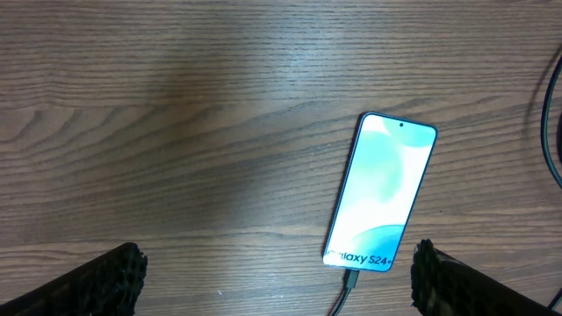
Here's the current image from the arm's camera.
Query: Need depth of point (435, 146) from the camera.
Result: 10.9 in
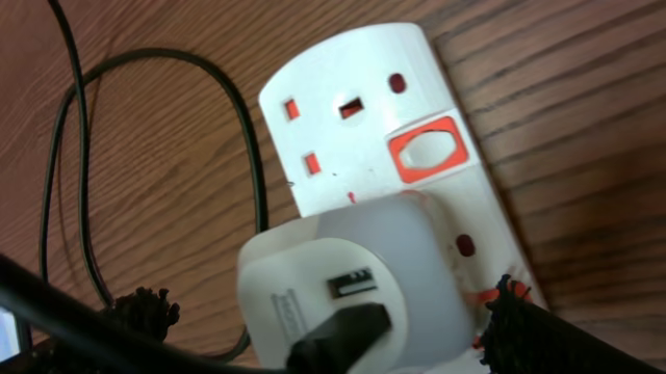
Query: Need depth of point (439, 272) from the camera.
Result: 3.0 in
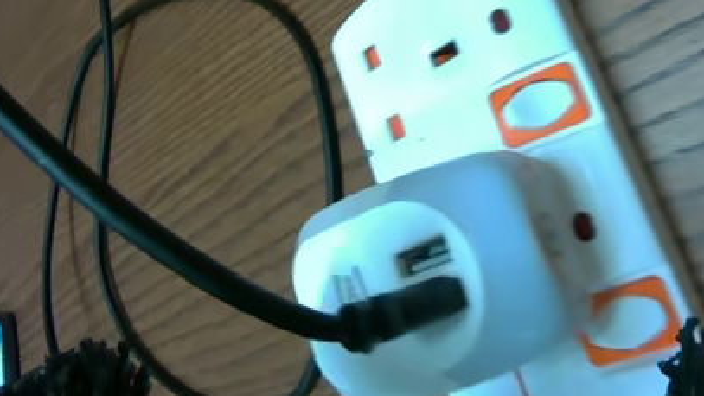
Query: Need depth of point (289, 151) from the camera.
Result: 8.9 in
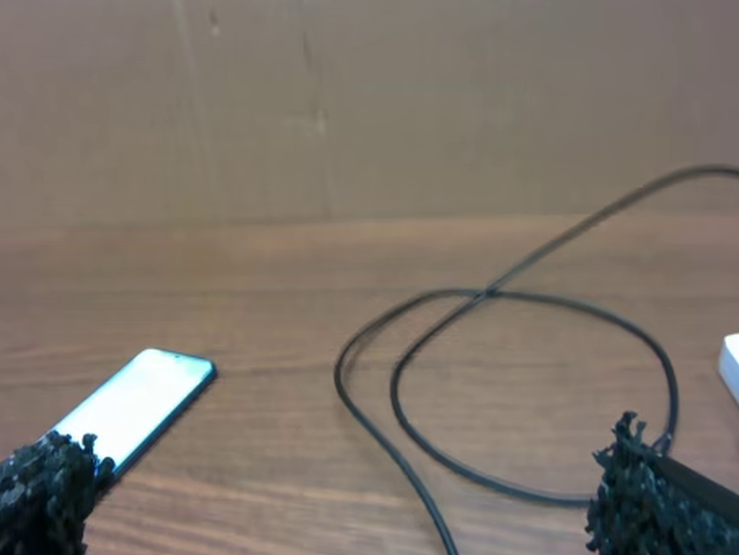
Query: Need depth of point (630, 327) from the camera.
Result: 15.7 in
